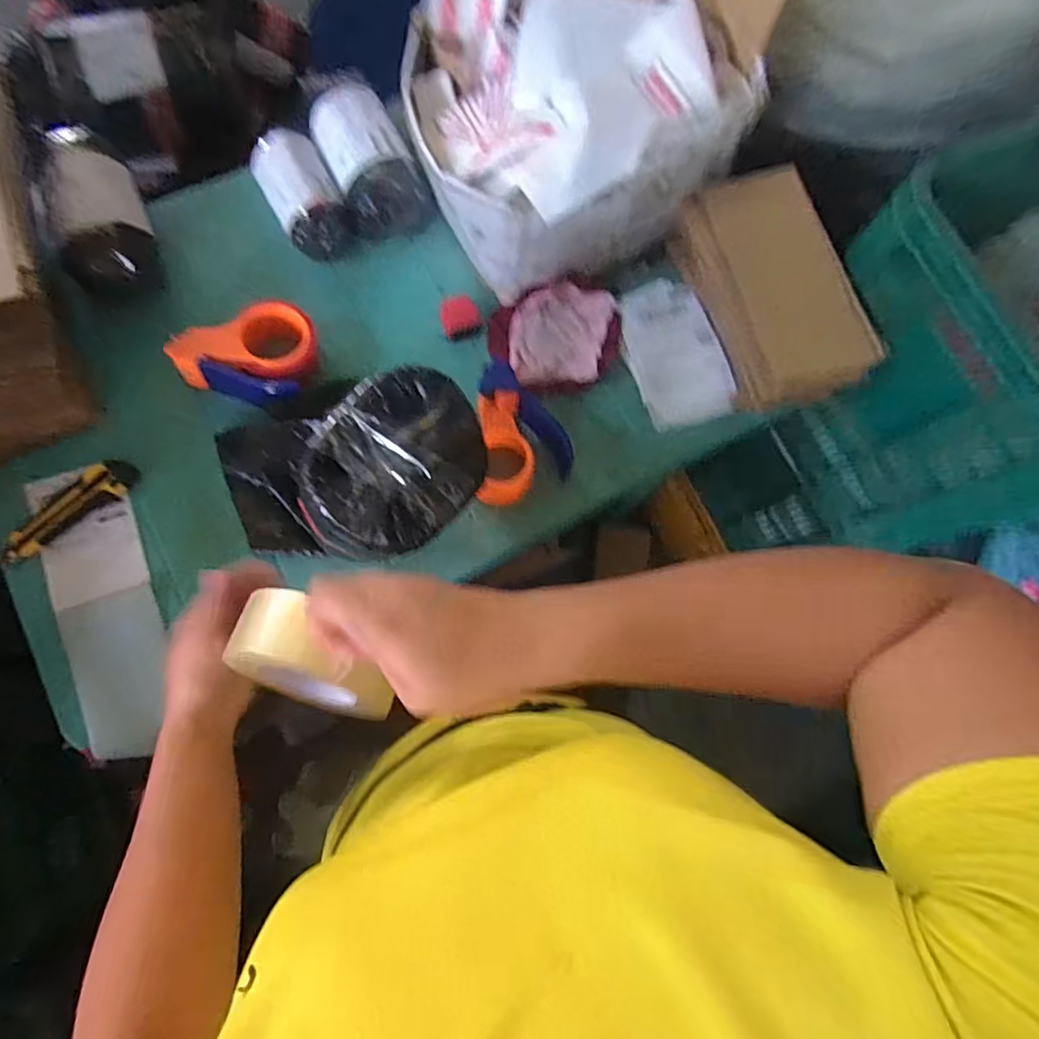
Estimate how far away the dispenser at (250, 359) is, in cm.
67.3
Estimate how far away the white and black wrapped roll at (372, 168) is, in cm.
70.2
